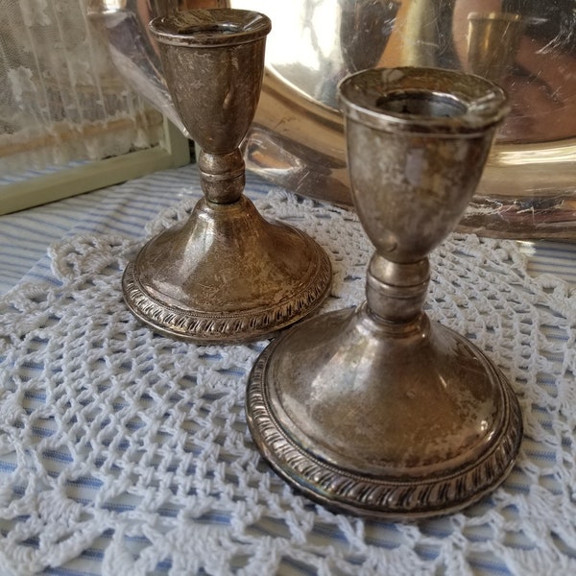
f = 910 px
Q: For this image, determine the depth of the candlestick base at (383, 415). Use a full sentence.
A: The photo places the candlestick base at (383, 415) at a depth of 0.254m.
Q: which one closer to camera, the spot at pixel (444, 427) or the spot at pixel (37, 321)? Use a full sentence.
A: Between the spot at pixel (444, 427) and the spot at pixel (37, 321), the one that comes first in depth is the spot at pixel (444, 427).
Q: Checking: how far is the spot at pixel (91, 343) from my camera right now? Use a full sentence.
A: From the viewpoint of this photo, the spot at pixel (91, 343) is 0.303m away.
